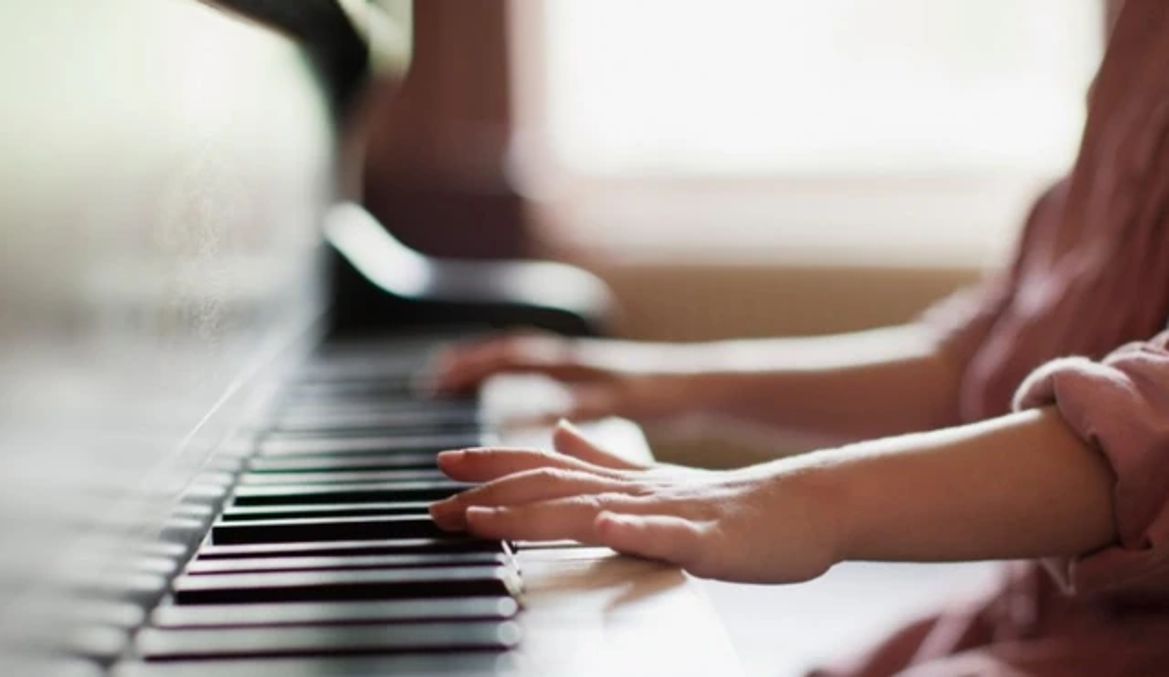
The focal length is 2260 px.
Tip to tip, the black piano key seen at (326,639) measures about 9.3cm.
From the viewpoint of this photo, the black piano key seen at (326,639) is 55.4cm away.
